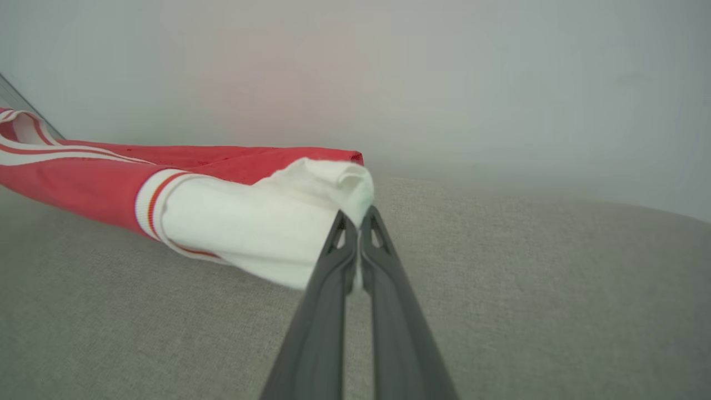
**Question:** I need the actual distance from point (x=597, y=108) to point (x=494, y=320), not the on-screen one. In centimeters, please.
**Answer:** 33.5 centimeters

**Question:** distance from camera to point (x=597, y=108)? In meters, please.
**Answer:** 0.343 meters

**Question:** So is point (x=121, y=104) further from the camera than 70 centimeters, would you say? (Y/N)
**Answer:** N

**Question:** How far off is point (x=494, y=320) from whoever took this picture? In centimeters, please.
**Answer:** 19.2 centimeters

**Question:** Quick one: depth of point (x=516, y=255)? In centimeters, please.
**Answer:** 22.8 centimeters

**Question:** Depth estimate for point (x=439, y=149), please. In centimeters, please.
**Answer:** 43.4 centimeters

